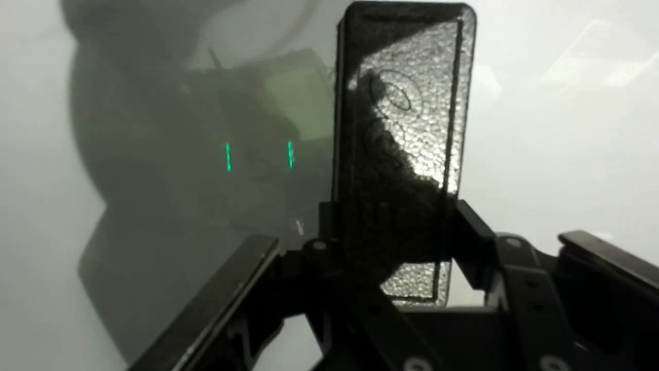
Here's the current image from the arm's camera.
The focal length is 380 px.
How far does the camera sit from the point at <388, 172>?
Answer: 147 mm
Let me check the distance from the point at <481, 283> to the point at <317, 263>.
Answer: 62 mm
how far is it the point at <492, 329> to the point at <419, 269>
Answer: 63 mm
